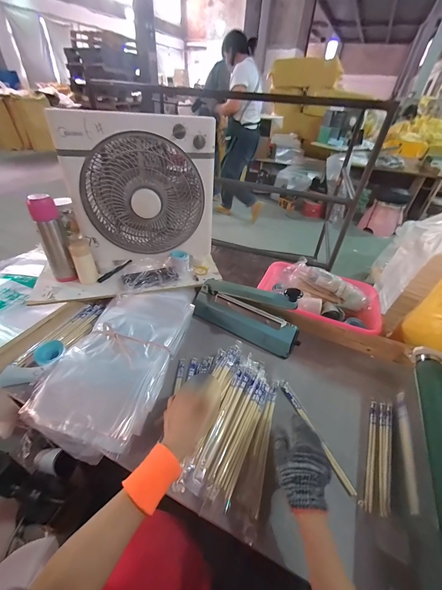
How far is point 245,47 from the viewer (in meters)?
1.882

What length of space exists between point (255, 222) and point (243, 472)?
7.956ft

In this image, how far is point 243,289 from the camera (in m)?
0.692

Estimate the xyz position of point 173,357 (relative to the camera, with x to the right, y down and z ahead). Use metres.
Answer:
(-0.123, 0.162, 0.644)

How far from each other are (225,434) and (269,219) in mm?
2367

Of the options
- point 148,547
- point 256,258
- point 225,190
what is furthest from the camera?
point 225,190

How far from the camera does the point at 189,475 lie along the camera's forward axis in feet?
1.430

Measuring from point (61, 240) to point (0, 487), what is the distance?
0.630 m

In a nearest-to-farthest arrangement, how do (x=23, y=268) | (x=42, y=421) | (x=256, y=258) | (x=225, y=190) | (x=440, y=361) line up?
1. (x=42, y=421)
2. (x=440, y=361)
3. (x=23, y=268)
4. (x=256, y=258)
5. (x=225, y=190)

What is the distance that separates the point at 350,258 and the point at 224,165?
4.752ft

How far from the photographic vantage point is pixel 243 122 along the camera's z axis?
2.022 metres

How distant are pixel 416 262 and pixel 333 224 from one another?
72.0cm

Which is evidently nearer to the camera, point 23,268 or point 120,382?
point 120,382

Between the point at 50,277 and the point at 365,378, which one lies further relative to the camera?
the point at 50,277

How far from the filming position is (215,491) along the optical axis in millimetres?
417

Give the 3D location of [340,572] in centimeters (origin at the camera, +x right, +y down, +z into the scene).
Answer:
(15.1, 35.0, 31.5)

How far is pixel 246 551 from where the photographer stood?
432 mm

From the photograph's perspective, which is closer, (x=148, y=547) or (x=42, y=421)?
(x=148, y=547)

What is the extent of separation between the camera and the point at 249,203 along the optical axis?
2.472 metres

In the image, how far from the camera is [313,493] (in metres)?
0.356

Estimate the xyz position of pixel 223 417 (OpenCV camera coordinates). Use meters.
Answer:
(0.006, 0.246, 0.503)

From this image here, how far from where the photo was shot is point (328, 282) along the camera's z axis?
0.820 m

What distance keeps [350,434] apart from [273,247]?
2329 mm
